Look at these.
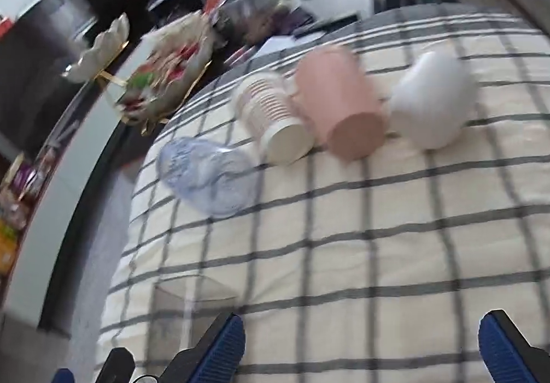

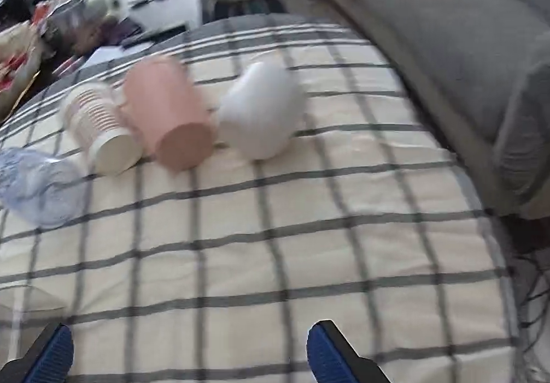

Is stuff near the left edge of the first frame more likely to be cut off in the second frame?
Yes.
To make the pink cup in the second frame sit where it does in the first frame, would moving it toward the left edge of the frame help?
No.
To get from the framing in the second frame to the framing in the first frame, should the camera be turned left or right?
Left.
